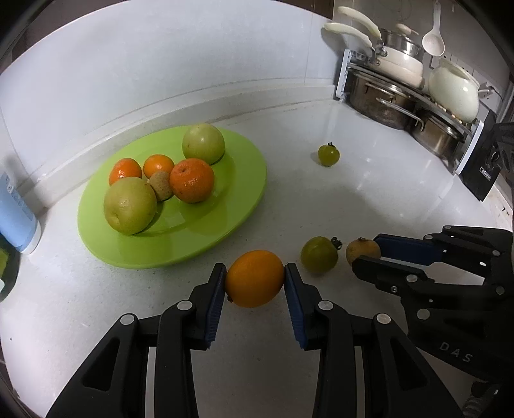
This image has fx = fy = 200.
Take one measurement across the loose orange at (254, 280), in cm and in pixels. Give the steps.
Actual size ≈ 3.3 cm
Edge pixels: (252, 250), (256, 307)
Size in pixels = √((256 - 252)² + (307 - 250)²) = 57 px
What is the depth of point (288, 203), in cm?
19.3
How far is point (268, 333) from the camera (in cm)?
11.8
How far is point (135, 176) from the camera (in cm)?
17.2
